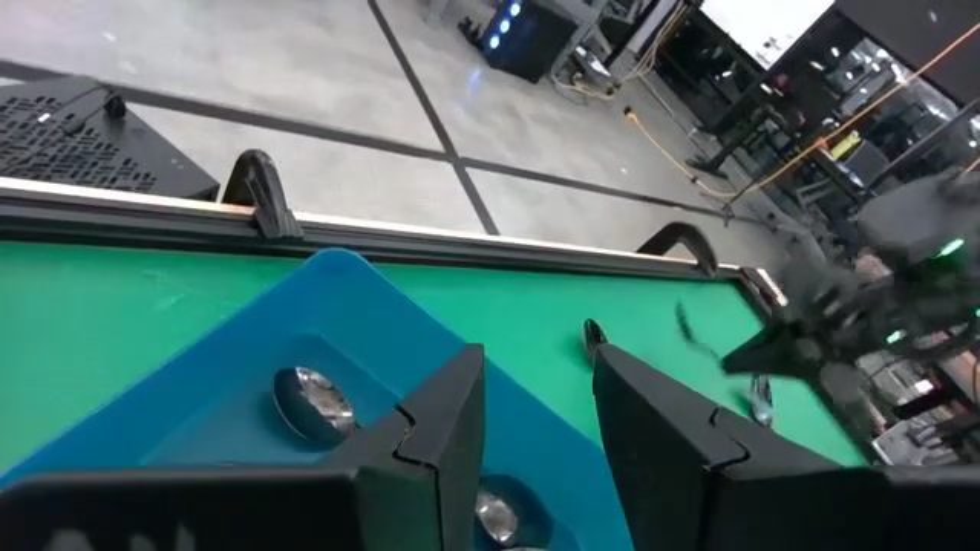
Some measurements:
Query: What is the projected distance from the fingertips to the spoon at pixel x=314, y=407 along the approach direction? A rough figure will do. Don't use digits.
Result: Five inches
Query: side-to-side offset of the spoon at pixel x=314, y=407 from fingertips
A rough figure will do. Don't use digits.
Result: Left four inches
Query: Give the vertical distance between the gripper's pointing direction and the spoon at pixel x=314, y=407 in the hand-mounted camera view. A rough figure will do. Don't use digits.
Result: Down four inches
